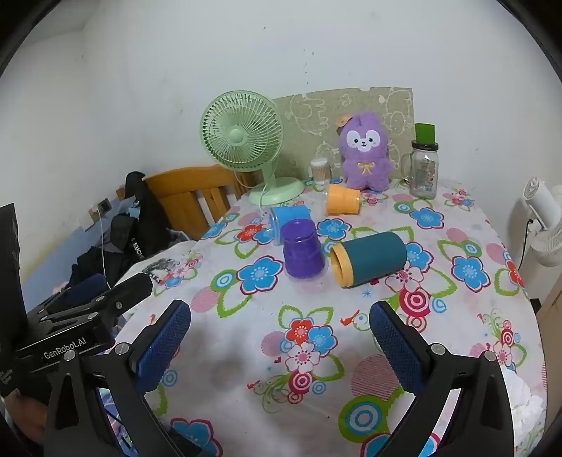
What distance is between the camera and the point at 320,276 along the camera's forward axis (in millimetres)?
338

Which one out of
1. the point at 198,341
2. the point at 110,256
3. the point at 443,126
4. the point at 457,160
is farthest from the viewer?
the point at 110,256

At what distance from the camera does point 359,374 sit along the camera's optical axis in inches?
7.70

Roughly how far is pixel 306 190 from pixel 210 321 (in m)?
0.47

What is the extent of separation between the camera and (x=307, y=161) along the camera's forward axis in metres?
0.66

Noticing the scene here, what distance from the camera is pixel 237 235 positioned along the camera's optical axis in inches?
19.80

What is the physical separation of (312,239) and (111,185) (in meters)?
1.46

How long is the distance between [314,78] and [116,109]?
1.01m

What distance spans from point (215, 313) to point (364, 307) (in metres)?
0.23

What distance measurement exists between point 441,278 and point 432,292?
37 millimetres

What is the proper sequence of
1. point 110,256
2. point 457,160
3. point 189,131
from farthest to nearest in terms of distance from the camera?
1. point 110,256
2. point 189,131
3. point 457,160

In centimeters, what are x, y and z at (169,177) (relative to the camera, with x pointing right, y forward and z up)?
(-49.0, 84.8, 28.0)

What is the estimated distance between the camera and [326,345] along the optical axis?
0.782ft

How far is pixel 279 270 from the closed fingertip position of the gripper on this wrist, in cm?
24.2

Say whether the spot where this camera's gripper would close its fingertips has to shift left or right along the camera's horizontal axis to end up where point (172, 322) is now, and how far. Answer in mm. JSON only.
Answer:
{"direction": "left", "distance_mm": 51}

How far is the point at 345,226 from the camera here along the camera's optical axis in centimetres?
43.5

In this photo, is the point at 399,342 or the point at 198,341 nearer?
the point at 399,342

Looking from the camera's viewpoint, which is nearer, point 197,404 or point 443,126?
point 197,404

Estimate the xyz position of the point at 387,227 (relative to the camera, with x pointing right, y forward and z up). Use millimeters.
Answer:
(217, 398, 26)

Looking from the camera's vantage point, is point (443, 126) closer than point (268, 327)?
No

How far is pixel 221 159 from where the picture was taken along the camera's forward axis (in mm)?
531

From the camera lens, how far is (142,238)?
33.45 inches

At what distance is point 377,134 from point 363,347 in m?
0.51

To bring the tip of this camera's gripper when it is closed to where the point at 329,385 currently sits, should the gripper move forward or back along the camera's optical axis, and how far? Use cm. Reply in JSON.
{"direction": "forward", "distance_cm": 6.6}

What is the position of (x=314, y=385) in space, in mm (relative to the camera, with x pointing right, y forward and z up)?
(38, 199, -160)

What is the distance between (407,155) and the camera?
527 millimetres

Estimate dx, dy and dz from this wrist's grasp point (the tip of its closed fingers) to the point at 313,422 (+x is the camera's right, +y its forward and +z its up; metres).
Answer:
(0.034, 0.033, -0.150)
